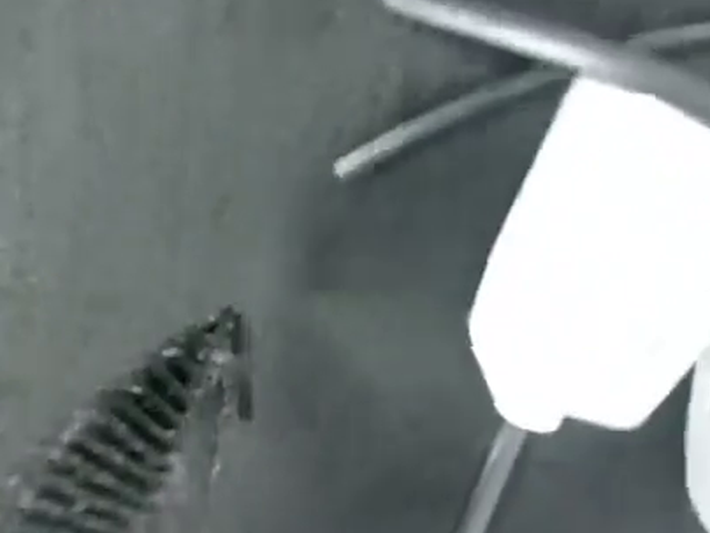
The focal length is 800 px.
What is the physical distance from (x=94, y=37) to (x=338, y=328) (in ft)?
0.195

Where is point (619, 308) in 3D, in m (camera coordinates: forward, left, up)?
(0.116, -0.037, -0.006)

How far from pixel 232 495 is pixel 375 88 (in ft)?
0.260

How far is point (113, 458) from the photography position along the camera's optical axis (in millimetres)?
94

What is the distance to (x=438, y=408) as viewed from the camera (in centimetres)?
14.4

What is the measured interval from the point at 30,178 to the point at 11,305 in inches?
0.89

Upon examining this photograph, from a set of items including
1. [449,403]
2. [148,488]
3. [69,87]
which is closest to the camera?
[148,488]

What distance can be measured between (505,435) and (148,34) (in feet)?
0.305

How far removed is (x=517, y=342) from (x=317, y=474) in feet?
0.162

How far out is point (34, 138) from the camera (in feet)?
0.378

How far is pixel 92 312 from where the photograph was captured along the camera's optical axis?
12.9 cm

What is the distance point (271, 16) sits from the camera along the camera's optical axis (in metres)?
0.111

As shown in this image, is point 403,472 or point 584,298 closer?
point 584,298

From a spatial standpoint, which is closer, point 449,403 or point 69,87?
point 69,87

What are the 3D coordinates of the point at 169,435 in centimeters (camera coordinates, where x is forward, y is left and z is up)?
(9.9, 2.3, -2.1)

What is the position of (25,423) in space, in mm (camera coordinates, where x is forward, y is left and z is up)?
(137, 57, -27)

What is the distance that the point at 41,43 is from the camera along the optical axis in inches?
4.30

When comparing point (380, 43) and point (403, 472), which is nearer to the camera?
point (380, 43)

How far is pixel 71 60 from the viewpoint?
11.1 centimetres

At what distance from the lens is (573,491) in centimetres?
15.6

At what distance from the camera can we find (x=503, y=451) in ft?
0.493

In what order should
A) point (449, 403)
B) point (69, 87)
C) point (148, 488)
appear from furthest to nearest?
point (449, 403)
point (69, 87)
point (148, 488)

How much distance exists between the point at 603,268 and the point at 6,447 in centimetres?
10.4
